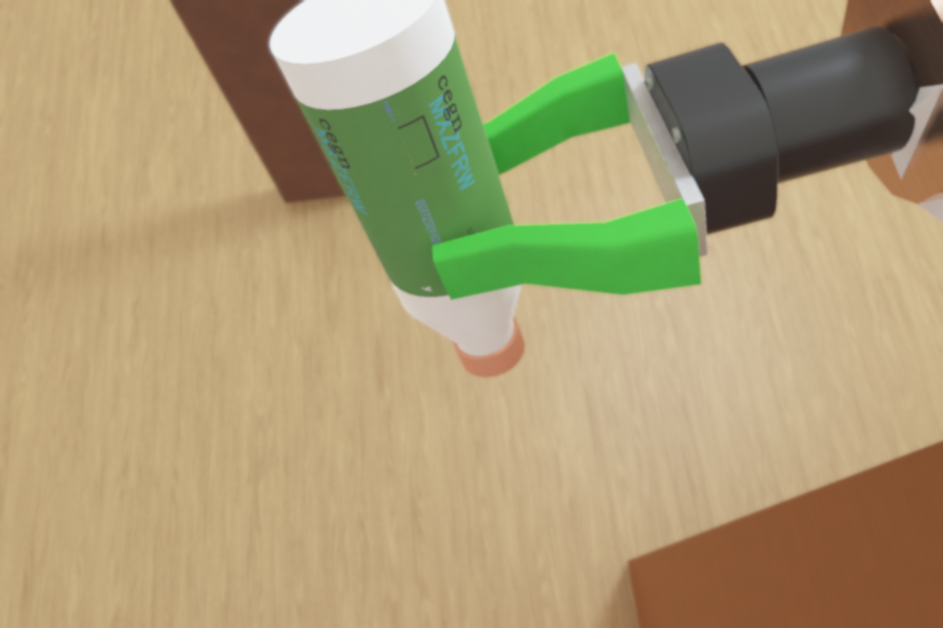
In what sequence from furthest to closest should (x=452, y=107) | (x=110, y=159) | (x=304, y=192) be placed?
(x=110, y=159) → (x=304, y=192) → (x=452, y=107)

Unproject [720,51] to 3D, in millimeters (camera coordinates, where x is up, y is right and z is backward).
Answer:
(89, 85, -252)

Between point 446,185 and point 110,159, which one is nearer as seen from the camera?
point 446,185

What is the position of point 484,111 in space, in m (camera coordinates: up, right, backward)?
(0.434, 0.028, -1.585)

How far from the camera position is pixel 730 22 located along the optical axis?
5.368 feet

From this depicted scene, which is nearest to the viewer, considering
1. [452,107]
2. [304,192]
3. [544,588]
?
[452,107]

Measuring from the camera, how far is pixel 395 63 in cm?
20.5

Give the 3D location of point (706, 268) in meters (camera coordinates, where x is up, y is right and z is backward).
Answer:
(0.088, 0.453, -1.425)

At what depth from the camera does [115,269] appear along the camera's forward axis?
149.3cm

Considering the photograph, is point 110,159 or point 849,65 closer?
point 849,65

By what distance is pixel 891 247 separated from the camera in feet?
4.657

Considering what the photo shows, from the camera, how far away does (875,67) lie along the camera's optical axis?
233mm

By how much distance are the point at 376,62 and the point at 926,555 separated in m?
0.337

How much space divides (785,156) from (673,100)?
1.62 inches

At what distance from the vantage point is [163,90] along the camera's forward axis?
1.651 m

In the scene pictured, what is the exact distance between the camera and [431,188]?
0.235m

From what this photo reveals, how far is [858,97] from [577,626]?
3.716 ft

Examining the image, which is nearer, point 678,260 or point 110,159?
point 678,260

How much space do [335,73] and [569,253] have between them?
87 millimetres

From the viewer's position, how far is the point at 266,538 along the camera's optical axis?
128.5cm

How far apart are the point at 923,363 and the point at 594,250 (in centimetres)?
135.8

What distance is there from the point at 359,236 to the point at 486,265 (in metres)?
1.275

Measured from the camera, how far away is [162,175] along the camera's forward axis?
5.150 feet
